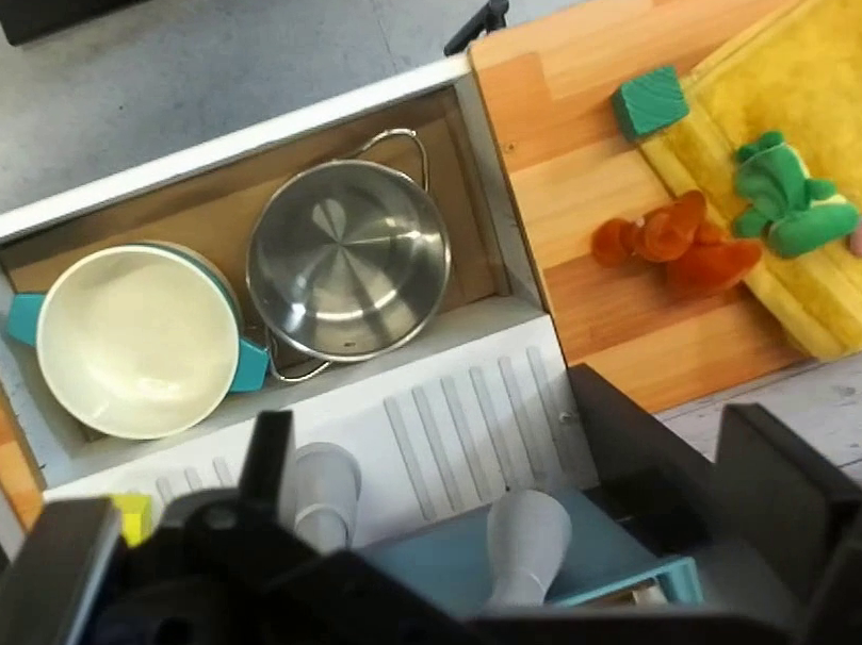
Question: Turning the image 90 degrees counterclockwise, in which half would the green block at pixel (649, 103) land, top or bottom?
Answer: top

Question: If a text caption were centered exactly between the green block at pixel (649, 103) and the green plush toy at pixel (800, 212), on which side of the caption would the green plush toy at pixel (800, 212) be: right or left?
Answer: right

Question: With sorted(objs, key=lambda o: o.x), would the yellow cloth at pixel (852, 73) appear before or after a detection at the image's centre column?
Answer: after

